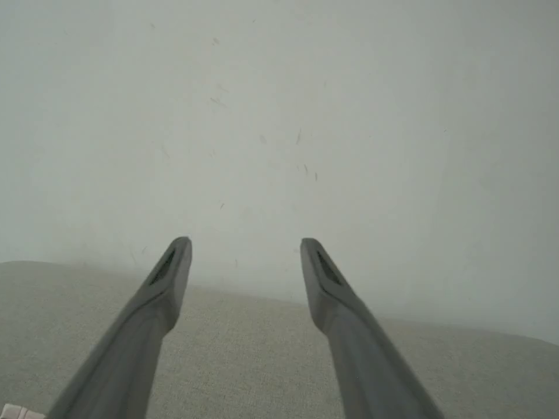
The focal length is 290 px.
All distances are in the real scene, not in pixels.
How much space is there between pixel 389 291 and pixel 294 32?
480 mm

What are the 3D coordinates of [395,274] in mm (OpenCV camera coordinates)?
(212, 120, 552)

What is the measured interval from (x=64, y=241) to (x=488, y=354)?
0.878 m

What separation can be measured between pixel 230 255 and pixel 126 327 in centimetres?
54.5

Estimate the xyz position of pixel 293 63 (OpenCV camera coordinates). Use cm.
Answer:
(2.2, -23.0, 45.3)

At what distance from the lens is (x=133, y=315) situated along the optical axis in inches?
2.70

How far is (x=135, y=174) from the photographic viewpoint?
1.854ft

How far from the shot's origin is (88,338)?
351mm

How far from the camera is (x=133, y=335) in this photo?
0.063 metres

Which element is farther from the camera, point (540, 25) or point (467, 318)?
point (467, 318)

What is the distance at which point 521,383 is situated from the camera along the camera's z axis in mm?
352

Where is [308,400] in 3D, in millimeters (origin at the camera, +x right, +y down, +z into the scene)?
(31, 200, 303)

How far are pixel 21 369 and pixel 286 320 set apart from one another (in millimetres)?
337

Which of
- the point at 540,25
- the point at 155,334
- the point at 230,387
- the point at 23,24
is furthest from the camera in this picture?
the point at 23,24

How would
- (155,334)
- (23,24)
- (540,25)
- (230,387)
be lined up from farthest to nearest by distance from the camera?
(23,24), (540,25), (230,387), (155,334)

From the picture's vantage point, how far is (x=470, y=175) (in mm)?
477

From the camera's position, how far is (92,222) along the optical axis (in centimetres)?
63.5

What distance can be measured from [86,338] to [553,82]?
0.728 metres

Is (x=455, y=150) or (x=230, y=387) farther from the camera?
(x=455, y=150)

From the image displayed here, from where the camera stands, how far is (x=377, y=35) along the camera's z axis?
0.427 meters

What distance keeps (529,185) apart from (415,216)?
16.7 centimetres

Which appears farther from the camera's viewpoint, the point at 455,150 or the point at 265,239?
the point at 265,239

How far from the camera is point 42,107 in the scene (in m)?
0.543
